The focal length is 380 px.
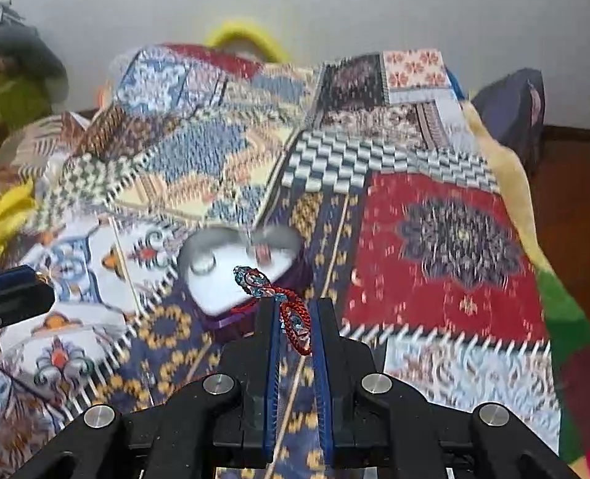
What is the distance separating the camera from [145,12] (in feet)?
4.186

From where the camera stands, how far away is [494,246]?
11.57 inches

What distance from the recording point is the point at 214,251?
0.309 meters

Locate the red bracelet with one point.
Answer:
[285, 306]

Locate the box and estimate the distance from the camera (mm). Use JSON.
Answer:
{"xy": [214, 286], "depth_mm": 277}

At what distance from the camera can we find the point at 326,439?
71 millimetres

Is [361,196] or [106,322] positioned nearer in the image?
[106,322]

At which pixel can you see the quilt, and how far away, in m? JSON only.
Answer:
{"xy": [449, 241], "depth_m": 0.299}

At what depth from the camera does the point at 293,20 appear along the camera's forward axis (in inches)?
50.54

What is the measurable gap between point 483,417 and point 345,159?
369 mm

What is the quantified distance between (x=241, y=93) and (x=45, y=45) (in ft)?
4.754

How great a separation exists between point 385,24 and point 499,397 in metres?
1.418

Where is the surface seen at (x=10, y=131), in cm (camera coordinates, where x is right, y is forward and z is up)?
(-104.4, 106.8, 37.9)

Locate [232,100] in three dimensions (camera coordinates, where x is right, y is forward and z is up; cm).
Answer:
(-11.2, 64.3, 24.7)

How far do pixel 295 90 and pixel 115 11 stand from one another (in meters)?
1.123

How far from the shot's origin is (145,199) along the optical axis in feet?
1.276

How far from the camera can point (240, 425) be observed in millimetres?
71

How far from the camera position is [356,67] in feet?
2.430

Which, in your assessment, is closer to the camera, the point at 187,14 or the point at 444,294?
the point at 444,294
